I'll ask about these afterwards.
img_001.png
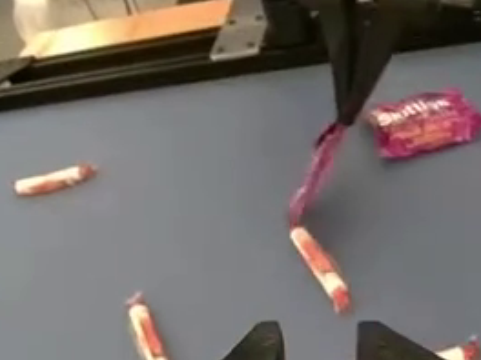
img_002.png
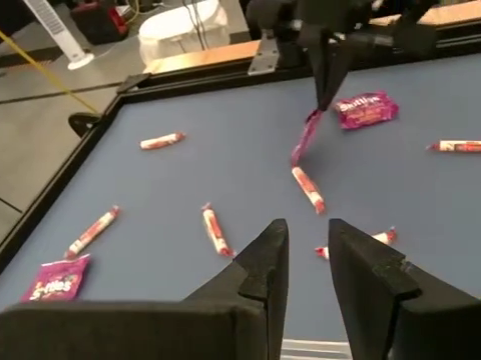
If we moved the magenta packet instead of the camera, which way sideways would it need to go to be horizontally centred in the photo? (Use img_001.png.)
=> left
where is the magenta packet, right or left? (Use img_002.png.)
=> right
